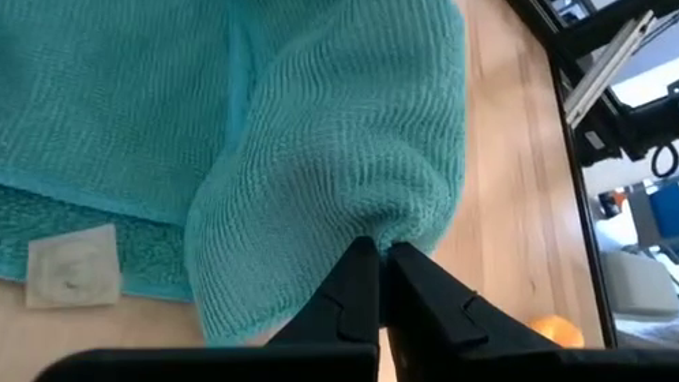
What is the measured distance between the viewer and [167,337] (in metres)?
0.126

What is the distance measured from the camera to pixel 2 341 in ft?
0.326

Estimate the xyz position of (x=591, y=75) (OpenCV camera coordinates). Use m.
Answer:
(0.293, -0.134, 0.509)

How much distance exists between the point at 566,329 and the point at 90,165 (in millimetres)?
291

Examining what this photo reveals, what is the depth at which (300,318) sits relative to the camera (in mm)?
66

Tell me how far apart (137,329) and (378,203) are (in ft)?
0.246

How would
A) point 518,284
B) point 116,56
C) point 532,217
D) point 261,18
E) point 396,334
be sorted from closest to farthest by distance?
point 396,334 < point 116,56 < point 261,18 < point 518,284 < point 532,217

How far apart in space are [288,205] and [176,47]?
2.98 inches

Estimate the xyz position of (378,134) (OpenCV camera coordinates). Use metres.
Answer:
(0.009, -0.014, 0.108)

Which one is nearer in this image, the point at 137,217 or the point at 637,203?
the point at 137,217

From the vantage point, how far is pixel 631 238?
3.538m

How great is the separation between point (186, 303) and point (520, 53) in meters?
0.452

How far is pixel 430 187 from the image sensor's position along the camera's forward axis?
106 mm

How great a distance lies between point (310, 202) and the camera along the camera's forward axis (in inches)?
4.40

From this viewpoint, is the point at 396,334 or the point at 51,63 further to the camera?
the point at 51,63

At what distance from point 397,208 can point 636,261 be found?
2.767 ft

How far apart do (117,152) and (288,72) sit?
0.178 ft

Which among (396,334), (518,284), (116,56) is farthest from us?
(518,284)

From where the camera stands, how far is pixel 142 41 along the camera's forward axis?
14.2 centimetres

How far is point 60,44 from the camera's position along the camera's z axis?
125 mm

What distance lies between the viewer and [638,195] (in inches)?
143.24

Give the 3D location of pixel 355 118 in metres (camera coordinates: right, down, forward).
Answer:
(0.004, -0.018, 0.110)
